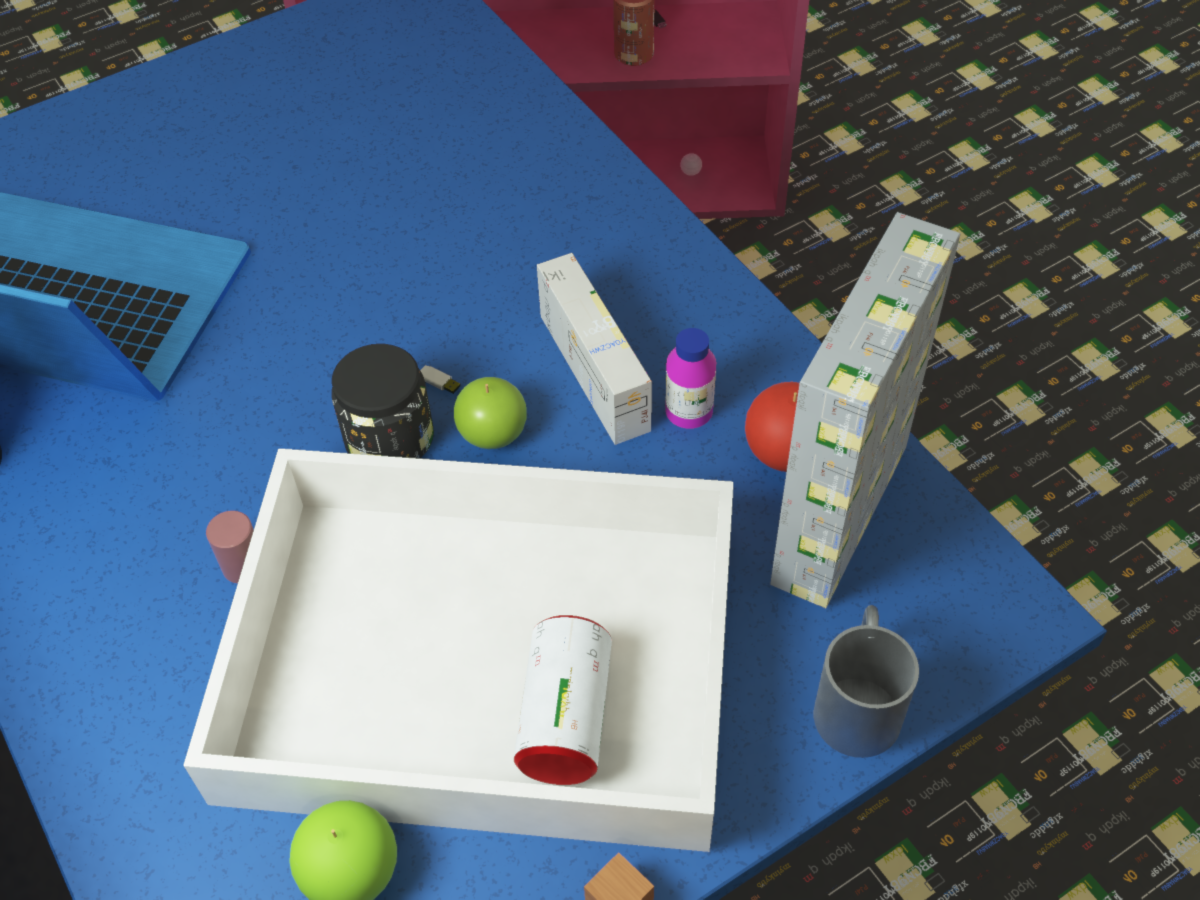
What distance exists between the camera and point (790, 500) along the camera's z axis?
1127 millimetres

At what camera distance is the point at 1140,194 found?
2587 mm

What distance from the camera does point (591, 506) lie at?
124.6 centimetres

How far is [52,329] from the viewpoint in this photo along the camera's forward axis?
125.0cm

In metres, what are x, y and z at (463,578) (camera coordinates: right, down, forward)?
(-0.120, 0.113, 1.244)

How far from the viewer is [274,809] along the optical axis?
111.9 cm

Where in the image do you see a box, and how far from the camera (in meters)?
(595, 349), 1.303 meters

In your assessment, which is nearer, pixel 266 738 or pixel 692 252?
pixel 266 738

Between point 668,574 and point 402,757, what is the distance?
279 millimetres

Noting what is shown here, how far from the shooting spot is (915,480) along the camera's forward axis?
130.1 cm

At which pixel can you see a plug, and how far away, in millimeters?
(439, 379), 1375 millimeters

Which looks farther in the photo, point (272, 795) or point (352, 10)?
point (352, 10)

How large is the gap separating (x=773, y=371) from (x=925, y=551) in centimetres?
24.2

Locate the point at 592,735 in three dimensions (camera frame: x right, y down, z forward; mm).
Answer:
(-6, 222, 1097)

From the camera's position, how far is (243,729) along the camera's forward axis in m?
1.162

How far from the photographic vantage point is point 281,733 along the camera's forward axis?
1159 mm

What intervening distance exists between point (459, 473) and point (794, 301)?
1.333 m

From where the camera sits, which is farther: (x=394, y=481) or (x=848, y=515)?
(x=394, y=481)

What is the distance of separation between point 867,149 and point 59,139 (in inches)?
61.56
